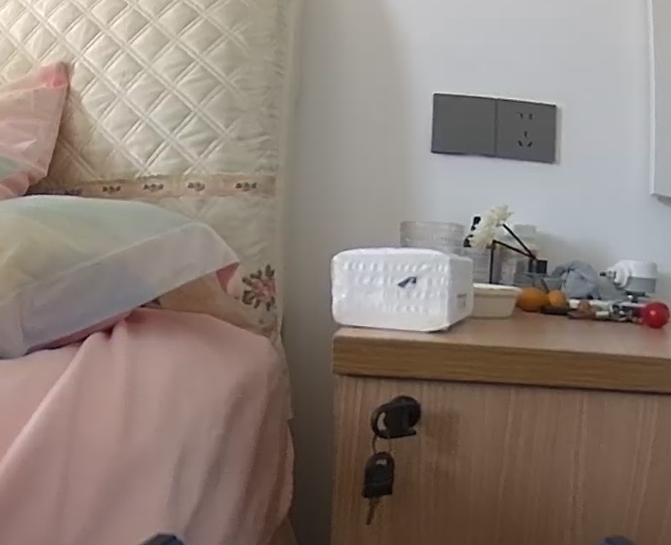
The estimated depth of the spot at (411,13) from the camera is 0.87 m.
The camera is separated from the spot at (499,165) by 0.86 m.
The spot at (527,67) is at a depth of 0.85 m.
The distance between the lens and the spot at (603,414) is 0.41 m.
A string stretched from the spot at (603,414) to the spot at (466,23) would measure 0.65 m.
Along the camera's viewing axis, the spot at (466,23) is 0.86 m out.
